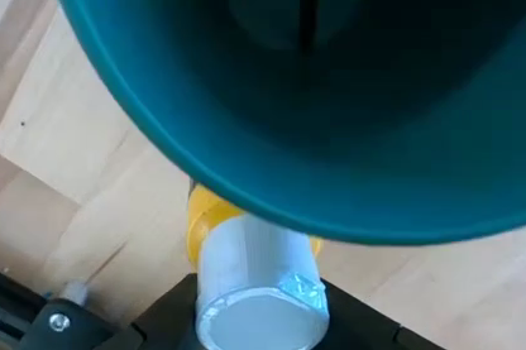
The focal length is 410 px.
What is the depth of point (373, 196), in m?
0.062
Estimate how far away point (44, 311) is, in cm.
18.7
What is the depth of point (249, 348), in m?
0.084
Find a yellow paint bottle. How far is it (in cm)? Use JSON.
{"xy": [249, 287], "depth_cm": 7.5}
